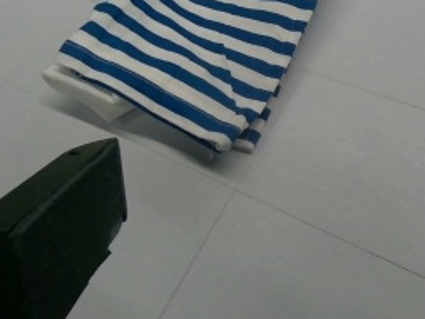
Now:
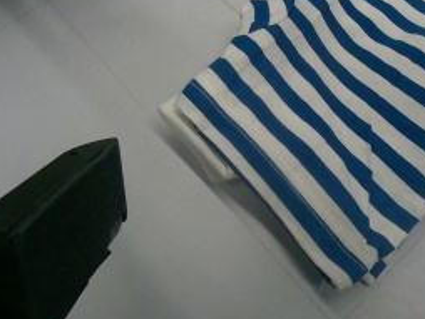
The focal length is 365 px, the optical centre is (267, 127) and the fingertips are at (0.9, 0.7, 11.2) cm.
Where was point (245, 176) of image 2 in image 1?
[127, 95]
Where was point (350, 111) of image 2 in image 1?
[205, 39]
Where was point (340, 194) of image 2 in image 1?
[209, 89]
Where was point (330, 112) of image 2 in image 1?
[188, 42]
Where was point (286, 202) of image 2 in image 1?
[166, 105]
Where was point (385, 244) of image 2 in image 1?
[251, 113]
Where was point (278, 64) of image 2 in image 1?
[137, 17]
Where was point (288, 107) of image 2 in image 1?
[153, 44]
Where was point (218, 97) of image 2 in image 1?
[92, 48]
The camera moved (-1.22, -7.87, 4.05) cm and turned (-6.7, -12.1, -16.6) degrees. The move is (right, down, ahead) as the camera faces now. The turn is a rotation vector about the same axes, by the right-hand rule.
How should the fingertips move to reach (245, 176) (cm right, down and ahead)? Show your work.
Same point in image 1: (127, 95)
Lens distortion: small
With the camera's turn undone = (127, 95) rotated by (6.7, 12.1, 16.6) degrees = (227, 28)
Parallax in y = 28 - 176 = -148 px
Pixels from centre = 28 - 127 = -99 px
Depth = (focal length * move down - pixels from centre * move ahead) / parallax = (365 * (-7.87) - (-99) * 4.05) / (-148) = (-2872.55 - (-400.95)) / (-148) = -2471.6 / (-148) = 16.7 cm
Right of the camera = (x - centre x) * depth / focal length = (245 - 267) * 16.7 / 365 = -1.0 cm
Down from the camera = (y - centre y) * depth / focal length = (176 - 127) * 16.7 / 365 = 2.2 cm
From the fingertips = (right, down, depth) - fingertips = (-1.0, 2.2, 16.7) - (0.9, 0.7, 11.2) = (-1.9, 1.5, 5.5) cm
Would closing now pinch that exact spot? no
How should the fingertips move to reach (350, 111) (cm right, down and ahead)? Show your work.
Same point in image 1: (205, 39)
Lens distortion: small
With the camera's turn undone = (205, 39) rotated by (6.7, 12.1, 16.6) degrees = (316, -10)
Parallax in y = -10 - 111 = -121 px
Pixels from centre = -10 - 127 = -137 px
Depth = (focal length * move down - pixels from centre * move ahead) / parallax = (365 * (-7.87) - (-137) * 4.05) / (-121) = (-2872.55 - (-554.85)) / (-121) = -2317.7 / (-121) = 19.2 cm
Right of the camera = (x - centre x) * depth / focal length = (350 - 267) * 19.2 / 365 = 4.4 cm
Down from the camera = (y - centre y) * depth / focal length = (111 - 127) * 19.2 / 365 = -0.8 cm
From the fingertips = (right, down, depth) - fingertips = (4.4, -0.8, 19.2) - (0.9, 0.7, 11.2) = (3.5, -1.5, 8.0) cm
Would closing now pinch that exact spot? no
